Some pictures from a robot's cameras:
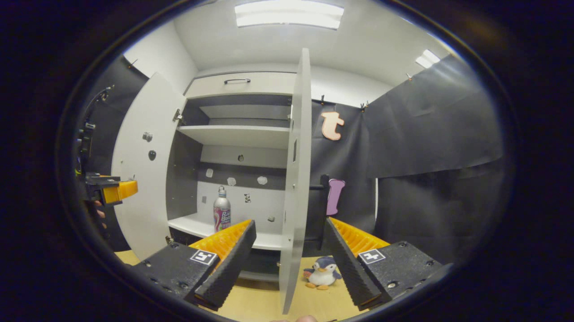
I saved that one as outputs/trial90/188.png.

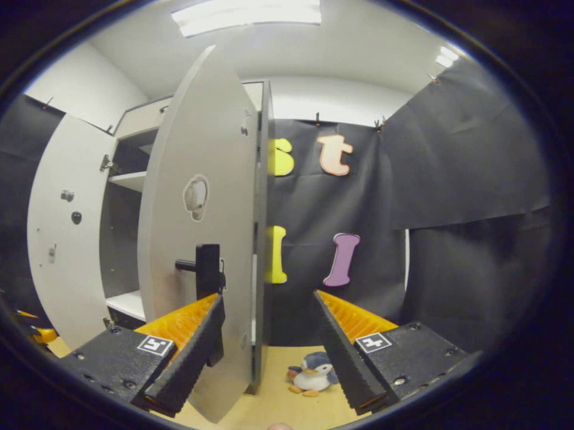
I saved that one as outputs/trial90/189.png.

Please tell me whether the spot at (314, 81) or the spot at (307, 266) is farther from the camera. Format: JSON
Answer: {"estimate": "spot at (314, 81)"}
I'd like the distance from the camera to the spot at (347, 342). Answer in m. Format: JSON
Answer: {"estimate_m": 0.074}
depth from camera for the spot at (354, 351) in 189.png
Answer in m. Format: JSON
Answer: {"estimate_m": 0.064}
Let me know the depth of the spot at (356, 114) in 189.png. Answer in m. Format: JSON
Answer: {"estimate_m": 1.066}
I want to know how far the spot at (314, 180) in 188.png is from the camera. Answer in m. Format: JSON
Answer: {"estimate_m": 0.886}
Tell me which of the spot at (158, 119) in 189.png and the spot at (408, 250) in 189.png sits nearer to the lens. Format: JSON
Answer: {"estimate": "spot at (158, 119) in 189.png"}
